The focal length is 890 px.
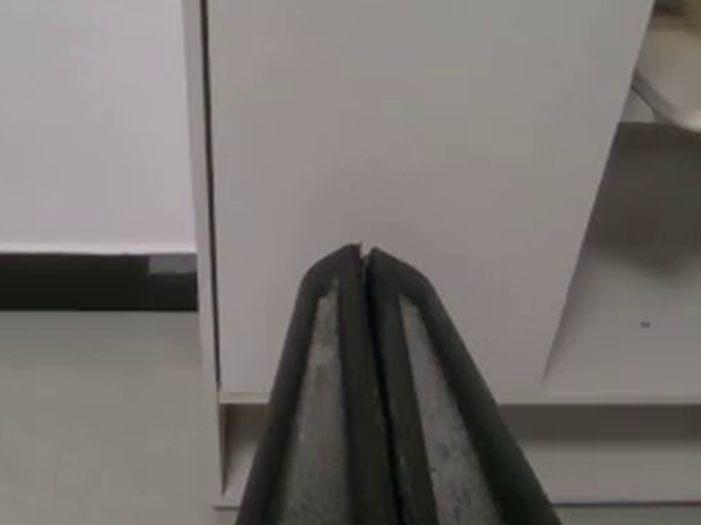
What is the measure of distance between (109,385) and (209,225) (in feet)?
1.188

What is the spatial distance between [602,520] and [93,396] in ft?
1.562

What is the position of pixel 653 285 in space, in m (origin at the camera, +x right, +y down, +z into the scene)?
(0.266, 0.022, 0.809)

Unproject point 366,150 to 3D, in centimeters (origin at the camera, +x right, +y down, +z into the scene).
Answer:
(0.8, -6.5, 53.0)

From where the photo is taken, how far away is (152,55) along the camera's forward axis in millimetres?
778

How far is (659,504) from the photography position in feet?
2.591

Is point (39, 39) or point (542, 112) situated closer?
point (542, 112)

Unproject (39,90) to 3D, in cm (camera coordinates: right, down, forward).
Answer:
(-27.8, -15.3, 78.7)

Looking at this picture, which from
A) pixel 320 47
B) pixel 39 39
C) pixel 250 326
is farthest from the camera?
pixel 39 39

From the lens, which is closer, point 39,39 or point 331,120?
point 331,120

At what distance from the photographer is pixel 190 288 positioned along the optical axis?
0.915 meters

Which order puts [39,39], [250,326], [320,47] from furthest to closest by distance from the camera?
[39,39] > [250,326] > [320,47]

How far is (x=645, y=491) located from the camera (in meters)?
0.778

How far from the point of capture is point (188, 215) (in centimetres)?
88.1

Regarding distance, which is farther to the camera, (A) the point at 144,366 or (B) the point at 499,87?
(A) the point at 144,366

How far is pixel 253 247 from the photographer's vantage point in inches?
22.09

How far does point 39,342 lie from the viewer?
87.9cm

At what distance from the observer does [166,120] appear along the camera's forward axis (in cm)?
81.8

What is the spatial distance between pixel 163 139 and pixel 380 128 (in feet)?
1.190

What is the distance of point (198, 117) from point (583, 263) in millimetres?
447

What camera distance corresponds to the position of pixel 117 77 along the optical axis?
0.787 metres

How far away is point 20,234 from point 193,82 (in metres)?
0.468

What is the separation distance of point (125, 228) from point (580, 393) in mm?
463
